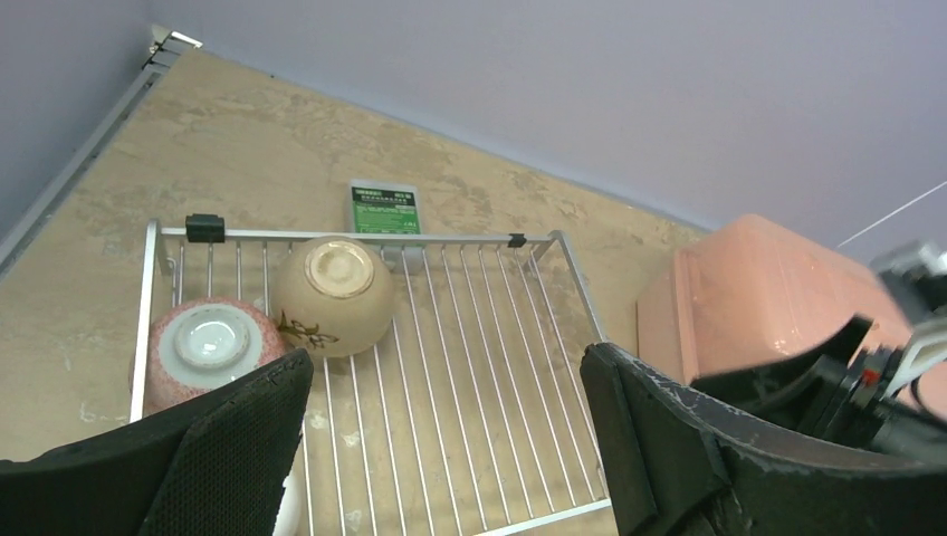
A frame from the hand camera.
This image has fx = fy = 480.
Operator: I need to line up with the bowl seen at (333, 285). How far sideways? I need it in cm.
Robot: left by 11.7 cm
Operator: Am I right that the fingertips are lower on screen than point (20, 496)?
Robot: no
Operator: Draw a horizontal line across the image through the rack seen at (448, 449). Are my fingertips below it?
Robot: no
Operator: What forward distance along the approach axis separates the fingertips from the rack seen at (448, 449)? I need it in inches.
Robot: 4.4 in
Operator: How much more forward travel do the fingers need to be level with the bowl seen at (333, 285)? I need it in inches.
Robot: 7.3 in
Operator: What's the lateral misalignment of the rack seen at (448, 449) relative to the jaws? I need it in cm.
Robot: left by 2.4 cm
